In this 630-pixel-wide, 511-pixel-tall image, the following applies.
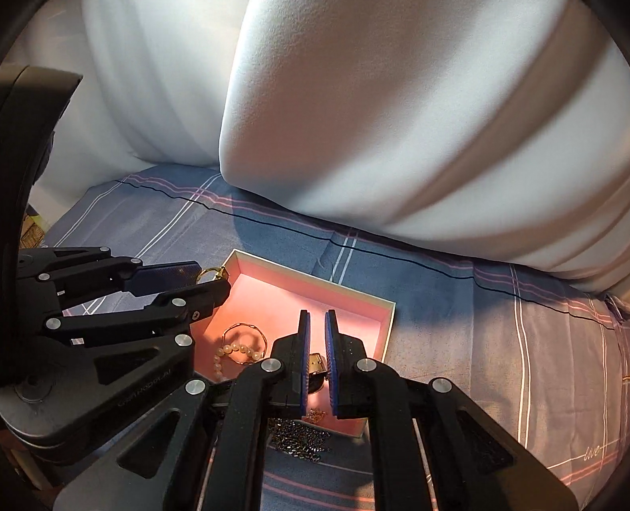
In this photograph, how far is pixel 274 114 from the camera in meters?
0.155

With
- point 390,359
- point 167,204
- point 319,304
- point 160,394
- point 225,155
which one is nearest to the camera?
point 160,394

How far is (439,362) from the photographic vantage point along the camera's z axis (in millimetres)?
247

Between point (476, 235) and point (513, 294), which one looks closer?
point (476, 235)

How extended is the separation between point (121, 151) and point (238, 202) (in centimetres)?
41.0

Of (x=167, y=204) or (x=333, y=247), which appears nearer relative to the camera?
(x=333, y=247)

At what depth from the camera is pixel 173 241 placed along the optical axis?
358mm

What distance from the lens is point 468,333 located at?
10.25 inches

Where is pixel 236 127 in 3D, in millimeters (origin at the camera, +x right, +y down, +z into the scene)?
(-62, -102, 169)

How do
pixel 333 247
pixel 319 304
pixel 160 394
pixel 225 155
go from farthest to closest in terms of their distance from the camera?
pixel 333 247
pixel 319 304
pixel 225 155
pixel 160 394

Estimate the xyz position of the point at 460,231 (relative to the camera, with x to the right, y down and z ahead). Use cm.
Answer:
(16.2, -2.6, 23.8)

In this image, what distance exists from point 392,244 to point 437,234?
112mm

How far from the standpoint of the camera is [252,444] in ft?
0.145

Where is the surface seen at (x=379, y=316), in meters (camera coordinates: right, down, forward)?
(0.077, 0.072, 0.280)

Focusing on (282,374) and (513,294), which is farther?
(513,294)

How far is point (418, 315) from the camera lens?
0.290m

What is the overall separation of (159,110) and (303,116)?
13.31 inches

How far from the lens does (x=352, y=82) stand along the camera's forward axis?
129 millimetres

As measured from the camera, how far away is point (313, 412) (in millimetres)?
213

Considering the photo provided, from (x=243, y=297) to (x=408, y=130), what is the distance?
260 millimetres

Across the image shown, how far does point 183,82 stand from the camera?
0.827 feet

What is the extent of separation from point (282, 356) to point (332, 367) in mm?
19

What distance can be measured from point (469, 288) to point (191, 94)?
505mm
